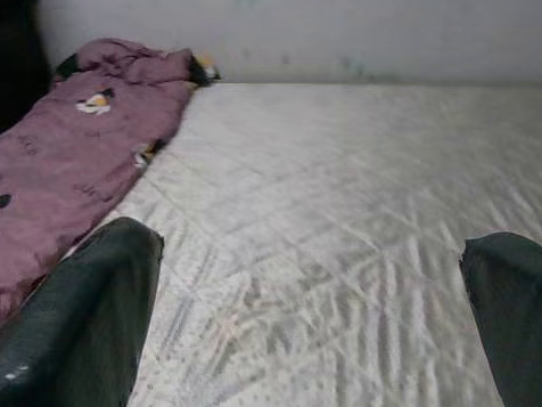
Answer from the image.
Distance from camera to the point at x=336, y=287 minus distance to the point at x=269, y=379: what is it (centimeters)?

12.2

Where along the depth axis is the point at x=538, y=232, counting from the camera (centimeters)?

75.9

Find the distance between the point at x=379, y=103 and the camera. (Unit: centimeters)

123.9

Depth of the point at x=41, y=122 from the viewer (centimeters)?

116.5

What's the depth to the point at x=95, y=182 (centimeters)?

92.9

